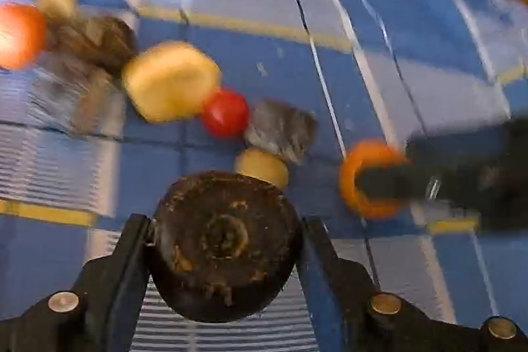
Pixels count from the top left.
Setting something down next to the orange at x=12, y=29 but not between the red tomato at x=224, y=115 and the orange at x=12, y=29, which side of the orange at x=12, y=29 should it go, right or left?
left
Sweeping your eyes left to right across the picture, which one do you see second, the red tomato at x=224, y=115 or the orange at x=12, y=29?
the red tomato
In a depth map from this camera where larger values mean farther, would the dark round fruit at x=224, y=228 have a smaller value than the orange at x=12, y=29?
yes
